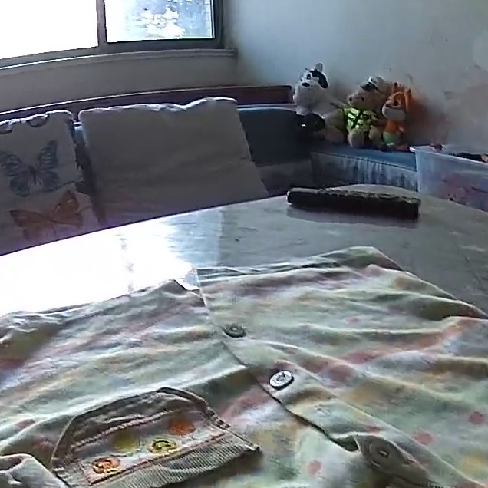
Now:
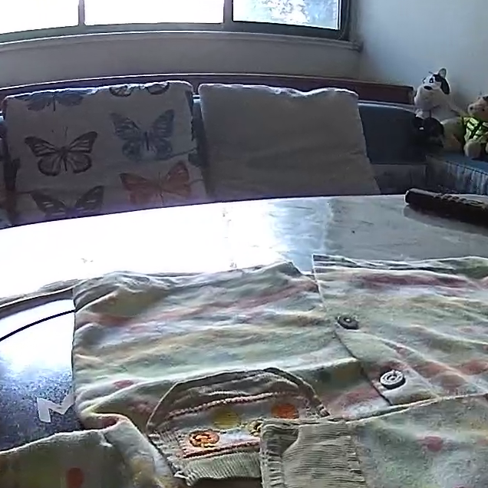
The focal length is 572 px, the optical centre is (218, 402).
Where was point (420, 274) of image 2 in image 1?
[304, 272]
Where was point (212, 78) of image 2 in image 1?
[92, 103]
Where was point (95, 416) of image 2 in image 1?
[1, 458]
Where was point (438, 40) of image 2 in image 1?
[313, 36]
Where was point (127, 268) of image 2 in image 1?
[20, 308]
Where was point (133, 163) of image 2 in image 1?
[21, 198]
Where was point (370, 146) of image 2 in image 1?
[255, 149]
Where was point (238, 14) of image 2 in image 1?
[112, 36]
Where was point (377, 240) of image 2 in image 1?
[262, 244]
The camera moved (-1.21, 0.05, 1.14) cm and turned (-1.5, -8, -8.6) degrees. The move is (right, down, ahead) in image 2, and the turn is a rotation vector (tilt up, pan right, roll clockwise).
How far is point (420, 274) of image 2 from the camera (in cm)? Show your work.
In image 1: (304, 272)
Lens distortion: too large to triangulate
Depth by eye ≈ 41.8 cm
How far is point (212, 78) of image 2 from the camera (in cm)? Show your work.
In image 1: (92, 103)
Lens distortion: too large to triangulate
Depth by eye ≈ 226.6 cm
